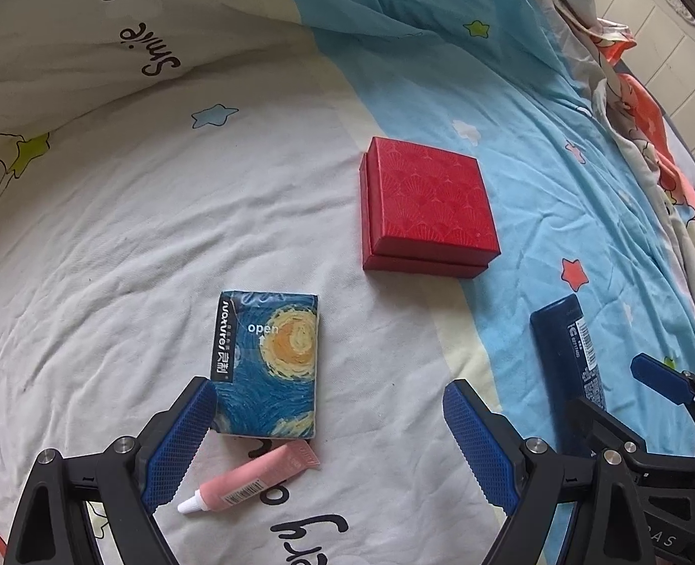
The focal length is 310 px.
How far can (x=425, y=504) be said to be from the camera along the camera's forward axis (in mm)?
127

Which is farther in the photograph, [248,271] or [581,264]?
[581,264]

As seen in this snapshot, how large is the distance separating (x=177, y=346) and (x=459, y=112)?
27.8 centimetres

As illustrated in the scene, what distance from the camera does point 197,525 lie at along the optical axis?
0.10 metres

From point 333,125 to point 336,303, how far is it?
13.0 cm

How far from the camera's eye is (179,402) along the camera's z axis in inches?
3.40

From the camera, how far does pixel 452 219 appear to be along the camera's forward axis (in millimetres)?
147

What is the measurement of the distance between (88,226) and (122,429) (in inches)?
5.13

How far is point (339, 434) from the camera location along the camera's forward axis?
135 millimetres

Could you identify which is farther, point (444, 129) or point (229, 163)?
point (444, 129)

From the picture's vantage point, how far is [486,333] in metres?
0.17

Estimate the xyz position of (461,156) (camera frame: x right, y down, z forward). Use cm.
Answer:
(6.9, -7.6, 16.6)

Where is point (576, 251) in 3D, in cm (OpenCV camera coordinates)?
(19.1, -2.8, 20.4)

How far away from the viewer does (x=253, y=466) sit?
111 mm

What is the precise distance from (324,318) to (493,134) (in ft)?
0.73

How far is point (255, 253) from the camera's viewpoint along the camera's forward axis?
159mm

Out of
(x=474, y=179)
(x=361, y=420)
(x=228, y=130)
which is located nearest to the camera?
(x=361, y=420)

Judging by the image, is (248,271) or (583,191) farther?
(583,191)

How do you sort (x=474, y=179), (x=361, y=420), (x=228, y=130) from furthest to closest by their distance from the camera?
(x=228, y=130), (x=474, y=179), (x=361, y=420)

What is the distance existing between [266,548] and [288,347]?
0.11m

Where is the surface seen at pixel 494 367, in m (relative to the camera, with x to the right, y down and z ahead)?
(0.085, 0.048, 0.158)

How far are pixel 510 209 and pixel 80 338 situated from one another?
0.970 ft

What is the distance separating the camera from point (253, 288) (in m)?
0.15
